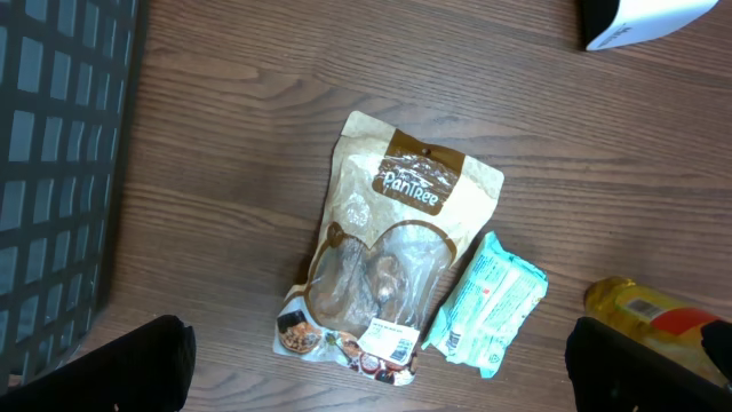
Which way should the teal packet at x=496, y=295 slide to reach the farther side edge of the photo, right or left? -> Left.
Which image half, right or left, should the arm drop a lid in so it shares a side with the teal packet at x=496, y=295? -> Right.
